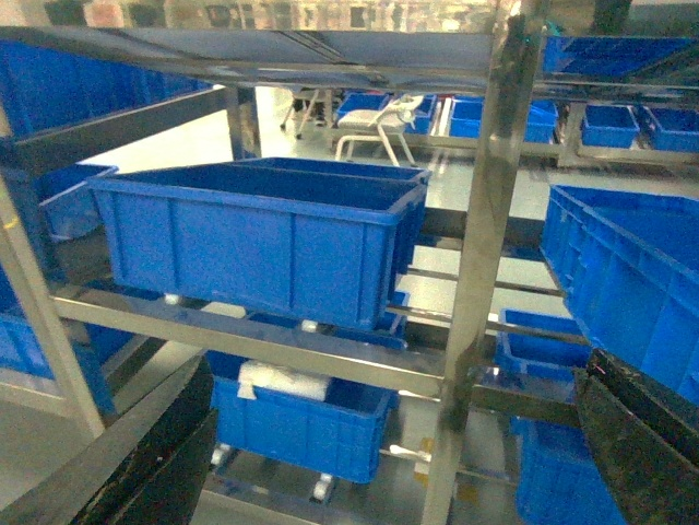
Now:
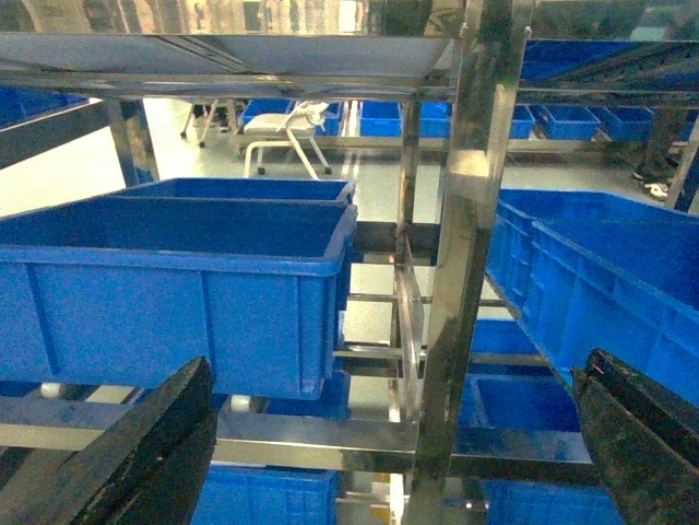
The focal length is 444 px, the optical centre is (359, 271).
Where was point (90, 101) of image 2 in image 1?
[214, 87]
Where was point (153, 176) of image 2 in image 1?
[257, 156]
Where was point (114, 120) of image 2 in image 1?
[230, 105]
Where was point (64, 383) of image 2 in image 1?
[183, 295]
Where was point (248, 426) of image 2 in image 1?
[313, 342]
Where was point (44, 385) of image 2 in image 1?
[167, 295]
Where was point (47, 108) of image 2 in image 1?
[183, 91]
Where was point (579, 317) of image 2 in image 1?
[610, 289]
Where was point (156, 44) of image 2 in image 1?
[273, 37]
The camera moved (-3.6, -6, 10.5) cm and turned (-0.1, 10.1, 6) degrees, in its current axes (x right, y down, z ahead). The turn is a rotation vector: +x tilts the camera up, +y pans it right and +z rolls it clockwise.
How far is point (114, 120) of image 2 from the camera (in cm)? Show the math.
In image 1: (230, 105)
Lens distortion: small
With the camera's turn undone = (230, 105) rotated by (0.1, -10.1, -6) degrees = (121, 111)
Shift in y = 111 − 120 = -9 px, too small to triangulate
Depth ≈ 103.3 cm
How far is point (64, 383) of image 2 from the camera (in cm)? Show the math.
In image 1: (183, 295)
Lens distortion: small
With the camera's turn undone = (183, 295) rotated by (0.1, -10.1, -6) degrees = (89, 321)
Shift in y = 321 − 383 = -62 px
Pixels from centre = 321 − 271 = 50 px
Depth = (focal length × move down − pixels from centre × move ahead) ÷ shift = (444 × (-6) − 50 × 10.5) ÷ (-62) = (-2664 − 525) ÷ (-62) = -3189 ÷ (-62) = 51.4 cm
